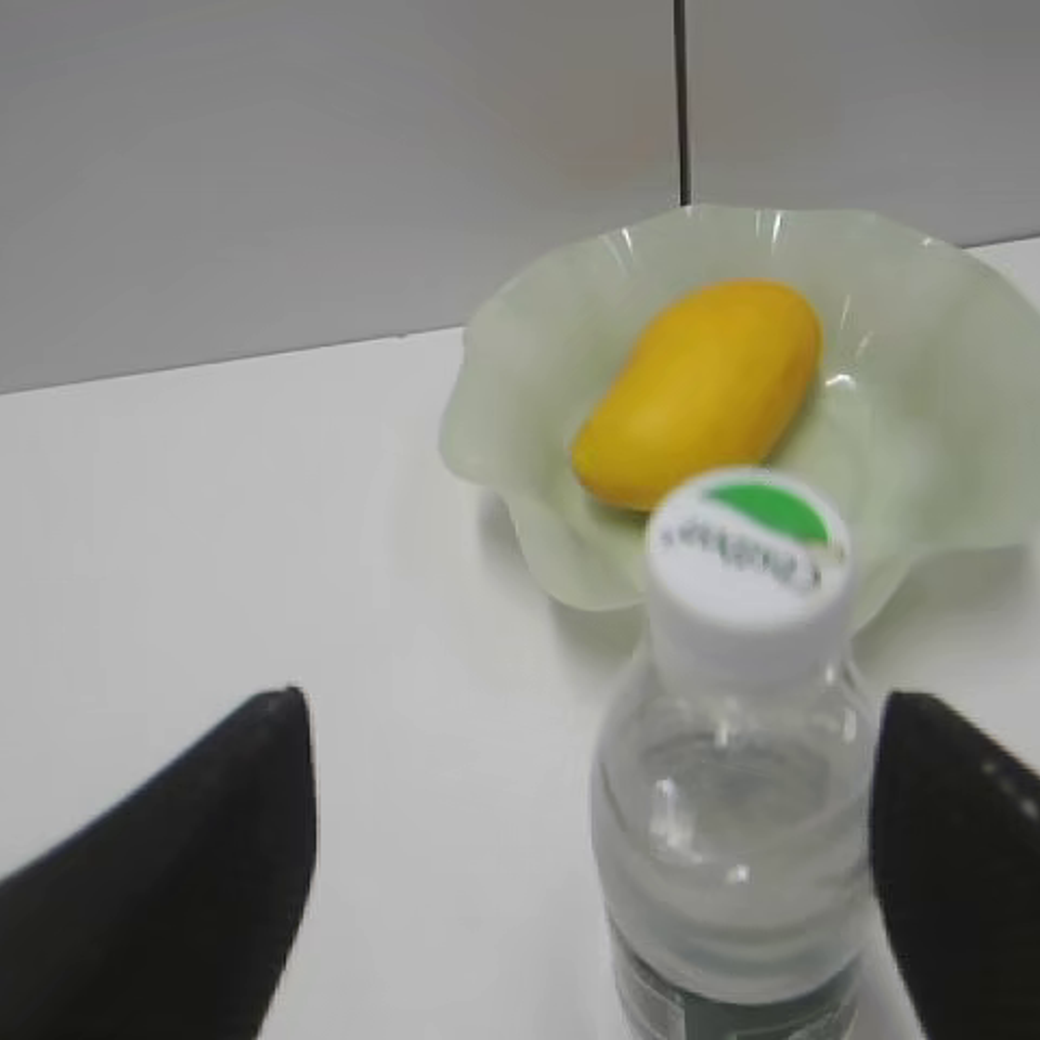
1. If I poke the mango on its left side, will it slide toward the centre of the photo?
no
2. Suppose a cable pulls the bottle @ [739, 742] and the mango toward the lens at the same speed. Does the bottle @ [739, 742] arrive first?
yes
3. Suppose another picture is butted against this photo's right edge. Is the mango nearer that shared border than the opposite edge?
yes
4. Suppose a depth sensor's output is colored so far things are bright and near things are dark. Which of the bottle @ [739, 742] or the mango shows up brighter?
the mango
